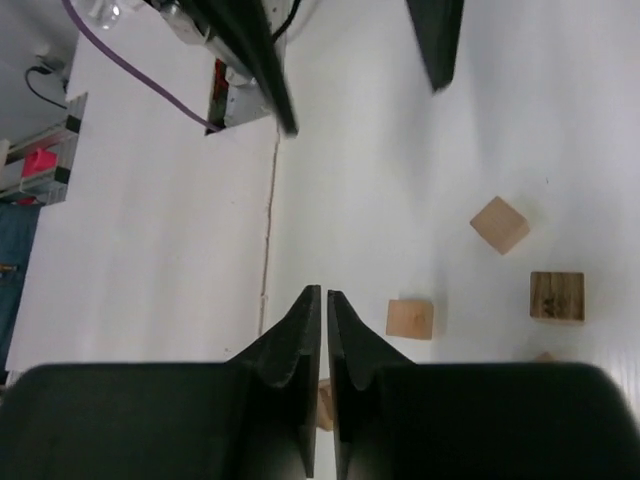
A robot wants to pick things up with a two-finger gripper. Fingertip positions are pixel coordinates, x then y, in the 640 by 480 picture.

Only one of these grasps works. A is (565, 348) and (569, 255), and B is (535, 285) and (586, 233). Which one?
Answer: A

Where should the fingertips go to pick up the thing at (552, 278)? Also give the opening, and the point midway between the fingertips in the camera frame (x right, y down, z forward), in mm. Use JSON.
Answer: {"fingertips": [[516, 298], [603, 303]], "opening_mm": 52, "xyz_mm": [157, 38, 265]}

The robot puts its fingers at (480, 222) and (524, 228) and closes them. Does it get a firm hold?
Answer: No

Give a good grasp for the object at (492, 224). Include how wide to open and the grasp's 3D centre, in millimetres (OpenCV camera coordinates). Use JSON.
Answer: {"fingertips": [[476, 252], [526, 205]], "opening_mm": 53, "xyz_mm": [140, -13, 315]}

